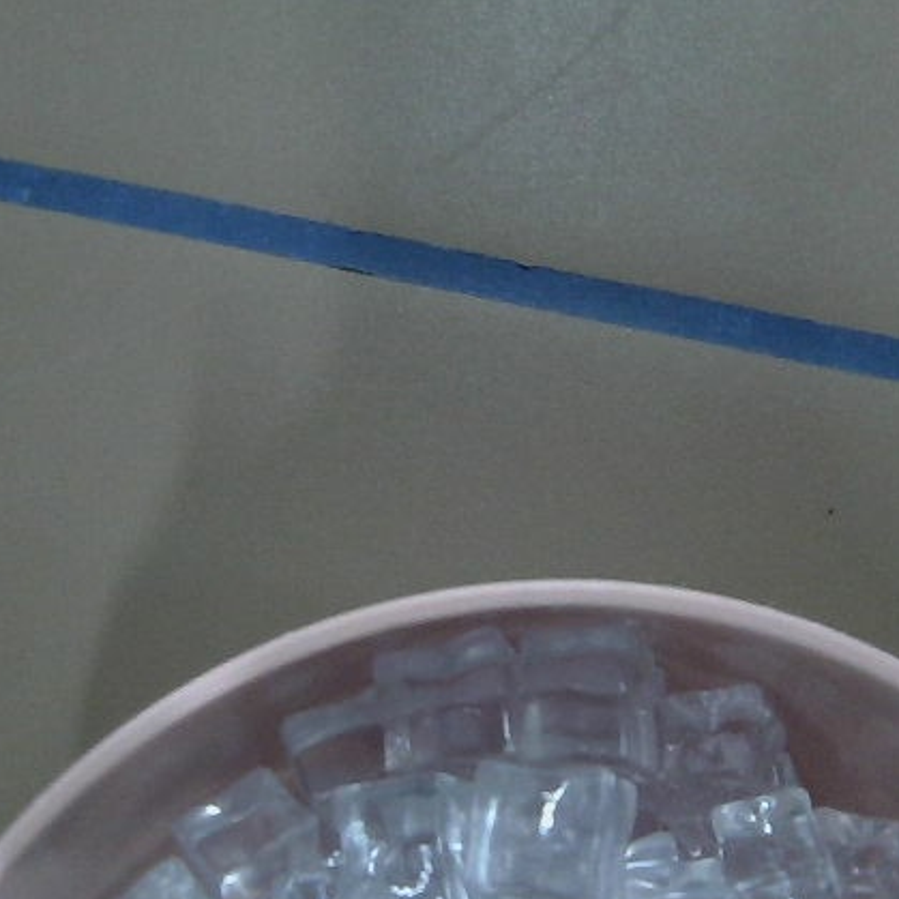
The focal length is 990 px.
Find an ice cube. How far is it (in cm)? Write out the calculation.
Location: (254, 835)
Edge pixels: (208, 889), (311, 816)
Size in the image = sqrt((311 - 208)**2 + (889 - 816)**2) = 126 px
Physical size ~ 2.4 cm
Distance from the camera = focal length * physical size / size in the image = 990 * 2.4 / 126 = 18.9 cm
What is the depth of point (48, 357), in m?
0.234
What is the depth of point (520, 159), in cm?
23.4
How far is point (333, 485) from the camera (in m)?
0.234
